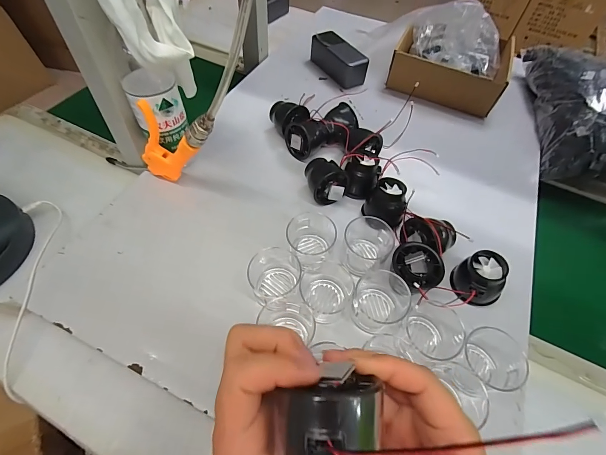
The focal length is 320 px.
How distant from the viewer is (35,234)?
448 millimetres

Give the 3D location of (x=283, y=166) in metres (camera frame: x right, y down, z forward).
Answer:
(-0.031, -0.096, 0.501)

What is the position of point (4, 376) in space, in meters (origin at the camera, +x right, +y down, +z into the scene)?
(-0.317, 0.159, 0.341)

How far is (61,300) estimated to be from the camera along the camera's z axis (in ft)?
1.232

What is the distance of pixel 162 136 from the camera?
434 mm

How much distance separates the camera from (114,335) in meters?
0.361

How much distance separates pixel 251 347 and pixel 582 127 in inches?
24.01

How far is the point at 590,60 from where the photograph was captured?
557 millimetres

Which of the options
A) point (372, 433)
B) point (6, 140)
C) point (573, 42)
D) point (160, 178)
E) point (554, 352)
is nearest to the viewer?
point (372, 433)

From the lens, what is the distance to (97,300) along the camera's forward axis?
38.4 centimetres

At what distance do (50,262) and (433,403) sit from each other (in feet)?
1.476

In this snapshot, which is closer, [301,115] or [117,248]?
[117,248]

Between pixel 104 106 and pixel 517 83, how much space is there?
2.478ft

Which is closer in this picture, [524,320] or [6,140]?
[524,320]

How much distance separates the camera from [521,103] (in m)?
0.623

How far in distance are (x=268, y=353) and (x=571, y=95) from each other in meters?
0.660

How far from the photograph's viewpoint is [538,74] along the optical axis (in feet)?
2.016

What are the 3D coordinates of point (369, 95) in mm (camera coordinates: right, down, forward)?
(129, -257, 622)

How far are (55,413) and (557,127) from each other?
793mm

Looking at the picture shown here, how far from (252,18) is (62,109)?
0.421 m

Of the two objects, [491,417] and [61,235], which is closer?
[491,417]

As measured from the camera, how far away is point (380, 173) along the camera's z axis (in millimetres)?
463

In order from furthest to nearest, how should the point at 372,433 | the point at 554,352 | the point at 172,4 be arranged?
the point at 554,352 > the point at 172,4 > the point at 372,433
